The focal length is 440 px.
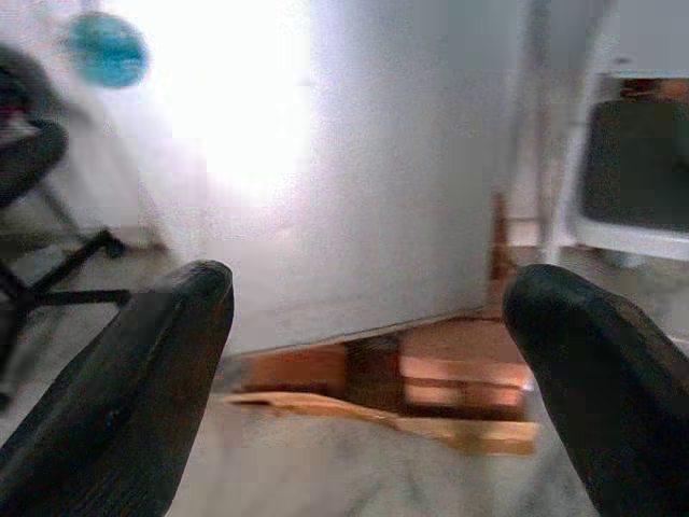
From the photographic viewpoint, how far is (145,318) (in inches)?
2.74

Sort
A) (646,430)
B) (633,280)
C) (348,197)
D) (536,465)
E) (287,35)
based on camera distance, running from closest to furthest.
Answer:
1. (646,430)
2. (287,35)
3. (348,197)
4. (536,465)
5. (633,280)

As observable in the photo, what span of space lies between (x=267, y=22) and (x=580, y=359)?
0.471 m

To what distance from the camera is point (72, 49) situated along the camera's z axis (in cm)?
47.6

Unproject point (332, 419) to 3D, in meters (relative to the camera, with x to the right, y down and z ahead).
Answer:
(-0.027, 0.313, 0.865)

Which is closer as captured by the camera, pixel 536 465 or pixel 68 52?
pixel 68 52

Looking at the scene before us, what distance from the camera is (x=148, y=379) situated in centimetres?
6.3

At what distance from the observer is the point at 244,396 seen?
86.1 cm

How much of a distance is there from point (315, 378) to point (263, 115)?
534 millimetres

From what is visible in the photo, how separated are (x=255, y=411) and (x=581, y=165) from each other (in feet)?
2.453

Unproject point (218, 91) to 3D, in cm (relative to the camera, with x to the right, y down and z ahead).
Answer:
(-14.5, -19.2, 50.1)

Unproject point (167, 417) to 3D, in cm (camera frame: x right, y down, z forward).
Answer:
(-2.8, 2.5, 6.9)

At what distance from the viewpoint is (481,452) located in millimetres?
786

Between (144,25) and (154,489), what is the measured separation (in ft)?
1.679

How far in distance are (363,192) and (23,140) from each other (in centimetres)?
83.6

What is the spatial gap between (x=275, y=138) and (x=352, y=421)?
1.871 ft

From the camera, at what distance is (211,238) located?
0.651m

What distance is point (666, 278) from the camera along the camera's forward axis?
3.175ft

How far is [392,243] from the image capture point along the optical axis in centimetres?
64.3

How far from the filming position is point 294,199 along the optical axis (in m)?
0.594

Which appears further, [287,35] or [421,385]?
[421,385]

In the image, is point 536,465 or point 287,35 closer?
point 287,35

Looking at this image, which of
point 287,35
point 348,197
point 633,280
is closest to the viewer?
point 287,35
